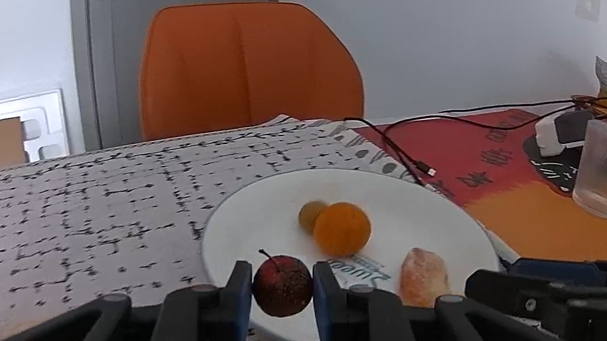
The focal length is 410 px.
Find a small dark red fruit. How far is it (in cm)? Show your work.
Pixel: (282, 285)
Opposite edges: (276, 317), (289, 256)
Size in the image = √((289 - 276)² + (317 - 256)²) = 62 px
Actual size ≈ 2.2 cm
Depth = focal length × actual size / size in the image = 410 × 2.2 / 62 = 14.5 cm
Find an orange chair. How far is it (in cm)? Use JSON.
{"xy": [245, 65], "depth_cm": 80.5}
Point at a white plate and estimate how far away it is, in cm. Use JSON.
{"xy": [233, 224], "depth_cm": 29.7}
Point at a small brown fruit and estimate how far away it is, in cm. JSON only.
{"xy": [309, 215], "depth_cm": 32.4}
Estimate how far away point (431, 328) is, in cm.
9.1
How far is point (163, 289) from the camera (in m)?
0.270
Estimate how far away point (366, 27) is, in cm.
122.7
